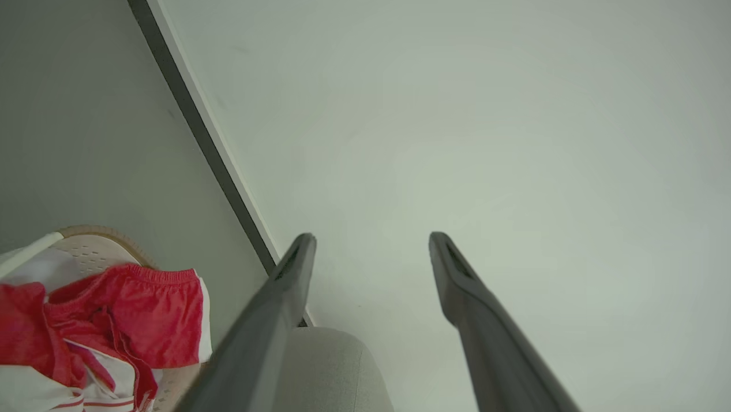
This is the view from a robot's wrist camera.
Q: Find the depth of pixel (677, 201).
A: 24.5 inches
Q: What is the distance between the camera and pixel (661, 89)?
A: 20.4 inches
Q: How far off is pixel (489, 234) from whoever took this picture?
A: 28.9 inches
Q: what depth is pixel (181, 360) at
A: 15.7 inches
Q: What's the difference between how far pixel (450, 367) is and how far pixel (454, 141) is from the camera?
A: 17.2 inches
Q: Range to pixel (524, 155)?
A: 24.4 inches
